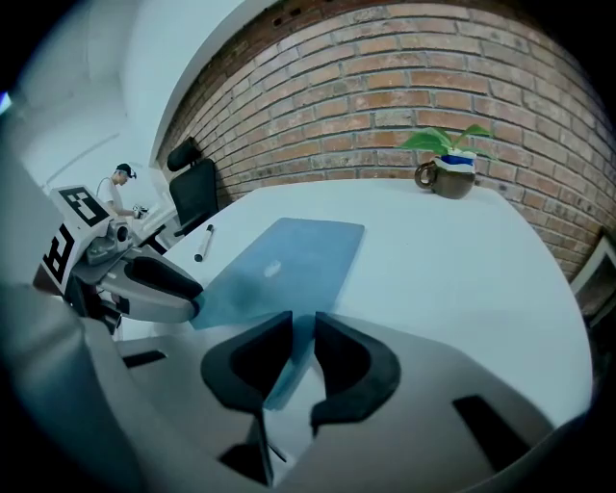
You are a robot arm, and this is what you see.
Measured from the camera, the farther of the point at 347,256 and the point at 416,179 is the point at 416,179.
From the camera's viewpoint, the closer of the point at 359,317 and the point at 343,140 is the point at 359,317.
Relative to the camera, the point at 314,377 sits at a depth of 8 centimetres.
The camera sees the point at 267,176 at a depth of 68 centimetres.
distance from the point at 314,377 to the point at 267,176 is roughly 76 centimetres
In the real scene, the point at 359,317 and the point at 416,179 are separated by 27 centimetres, point to point.
